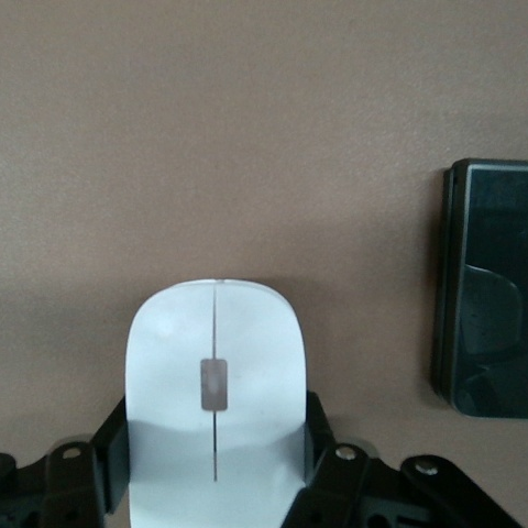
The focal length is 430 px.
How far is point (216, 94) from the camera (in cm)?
14.4
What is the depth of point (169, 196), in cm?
14.7
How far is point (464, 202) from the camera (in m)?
0.132
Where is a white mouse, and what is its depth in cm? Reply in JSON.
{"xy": [216, 376], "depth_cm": 12.9}
